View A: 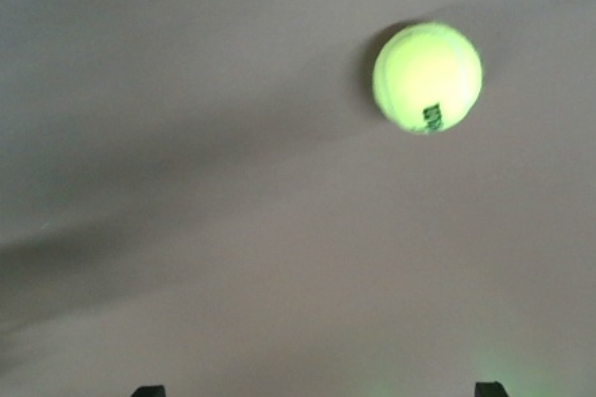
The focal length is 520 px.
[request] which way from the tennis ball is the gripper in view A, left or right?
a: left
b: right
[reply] a
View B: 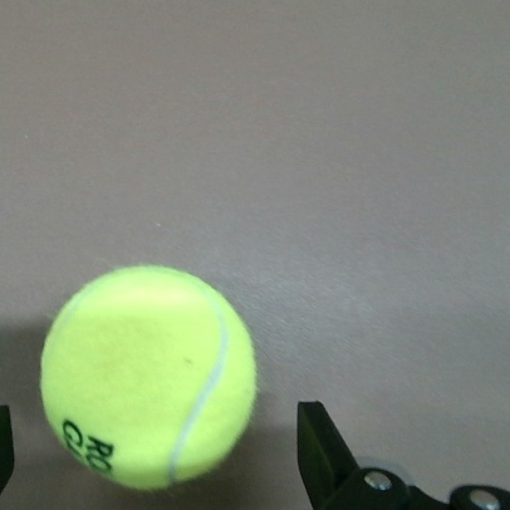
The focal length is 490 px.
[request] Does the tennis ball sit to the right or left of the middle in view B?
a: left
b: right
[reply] a
